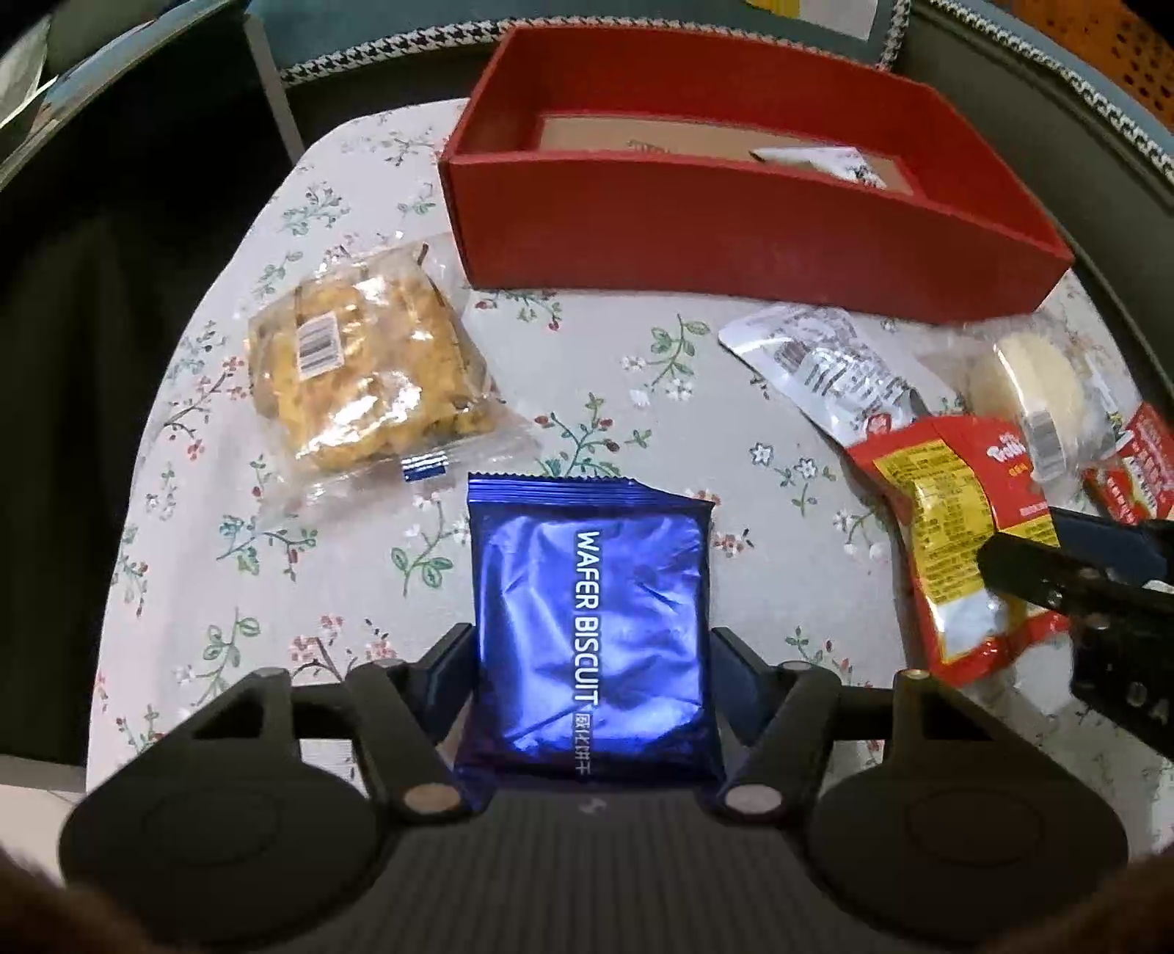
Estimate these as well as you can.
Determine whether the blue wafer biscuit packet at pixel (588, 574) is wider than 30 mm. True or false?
True.
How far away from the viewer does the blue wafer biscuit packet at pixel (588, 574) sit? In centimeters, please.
15.1 cm.
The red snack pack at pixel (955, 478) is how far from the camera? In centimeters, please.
15.3 cm.
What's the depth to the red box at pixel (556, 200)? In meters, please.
0.176 m.
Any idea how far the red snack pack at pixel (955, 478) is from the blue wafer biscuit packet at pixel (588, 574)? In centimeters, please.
12.5 cm.
